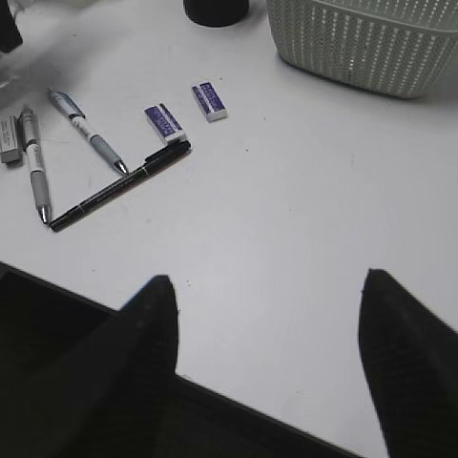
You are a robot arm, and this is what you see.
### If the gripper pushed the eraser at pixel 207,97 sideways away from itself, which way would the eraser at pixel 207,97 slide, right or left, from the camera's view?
Left.

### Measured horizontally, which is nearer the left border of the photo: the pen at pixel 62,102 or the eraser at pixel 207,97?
The pen.

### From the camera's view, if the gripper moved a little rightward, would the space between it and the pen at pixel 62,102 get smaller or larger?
Larger.

